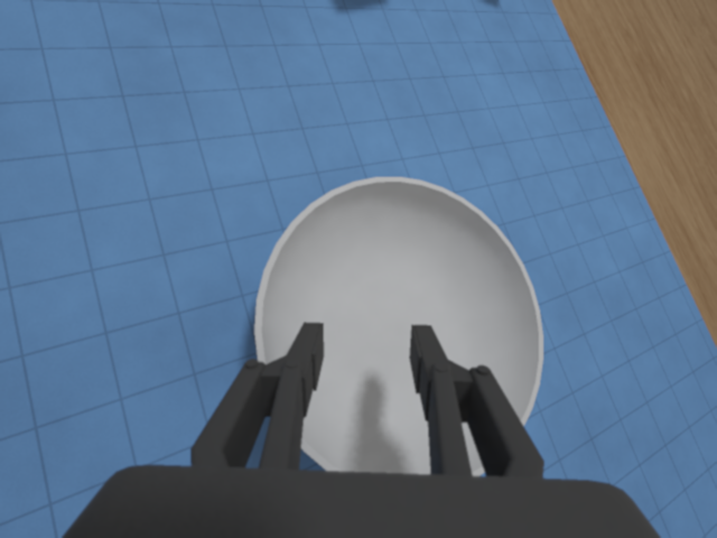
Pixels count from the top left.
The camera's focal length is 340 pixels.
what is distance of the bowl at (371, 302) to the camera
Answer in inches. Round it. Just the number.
8
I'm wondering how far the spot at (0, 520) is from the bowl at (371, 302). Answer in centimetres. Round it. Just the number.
19
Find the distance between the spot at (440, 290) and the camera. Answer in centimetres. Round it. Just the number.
23
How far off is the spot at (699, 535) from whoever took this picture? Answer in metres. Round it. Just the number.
0.26
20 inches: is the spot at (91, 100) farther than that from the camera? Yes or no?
No
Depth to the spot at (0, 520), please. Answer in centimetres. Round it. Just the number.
14
